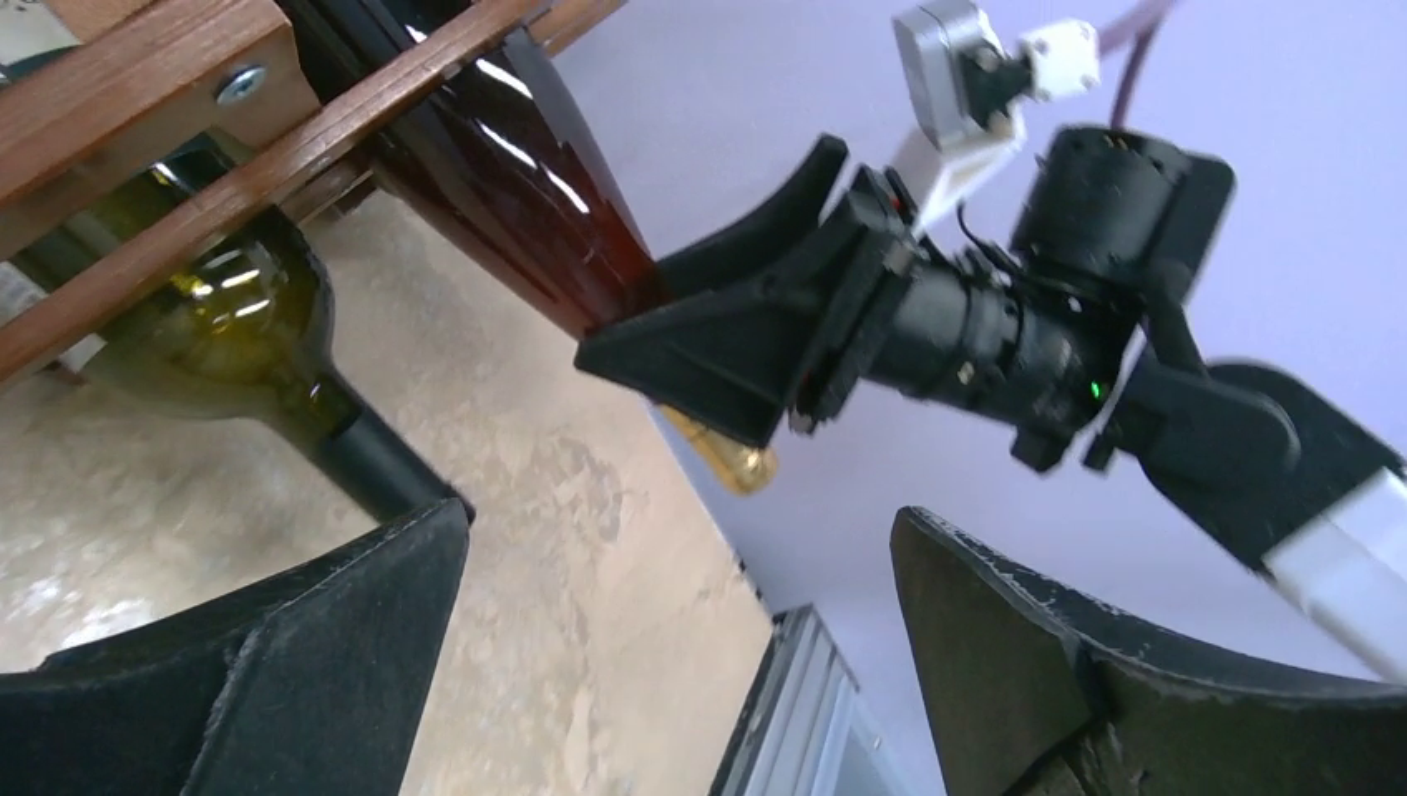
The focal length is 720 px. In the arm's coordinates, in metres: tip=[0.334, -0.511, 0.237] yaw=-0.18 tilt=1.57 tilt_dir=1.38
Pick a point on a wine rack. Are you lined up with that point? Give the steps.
Wine rack: at (183, 70)
Where the gripper would land if it went straight down: (186, 720)
Gap right in the image: about -0.111 m
Gap up in the image: about 0.074 m
Image right, in the arm's axes = (cos(yaw), sin(yaw)) = (cos(-0.18), sin(-0.18)) = (0.984, -0.179)
Image up, in the arm's axes = (-sin(yaw), cos(yaw)) = (0.179, 0.984)
Move = gap right * image right + gap up * image up = -0.111 * (0.984, -0.179) + 0.074 * (0.179, 0.984) = (-0.096, 0.093) m
Goal = tip + move = (0.334, -0.511) + (-0.096, 0.093) = (0.238, -0.418) m
Length of the move = sqrt((-0.096)^2 + 0.093^2) = 0.134 m
Lined up (within 0.02 m)? 0.134 >= 0.02, so no
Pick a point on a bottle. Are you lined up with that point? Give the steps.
Bottle: at (485, 156)
Where the gripper would land if it went straight down: (186, 720)
Gap right in the image: about -0.044 m, ignoring height (the point only appears right of the landing spot because of the viewpoint)
Gap up in the image: about 0.132 m
Image right, in the arm's axes = (cos(yaw), sin(yaw)) = (cos(-0.18), sin(-0.18)) = (0.984, -0.179)
Image up, in the arm's axes = (-sin(yaw), cos(yaw)) = (0.179, 0.984)
Move = gap right * image right + gap up * image up = -0.044 * (0.984, -0.179) + 0.132 * (0.179, 0.984) = (-0.020, 0.138) m
Goal = tip + move = (0.334, -0.511) + (-0.020, 0.138) = (0.314, -0.373) m
Length of the move = sqrt((-0.020)^2 + 0.138^2) = 0.139 m
Lined up (within 0.02 m)? 0.139 >= 0.02, so no
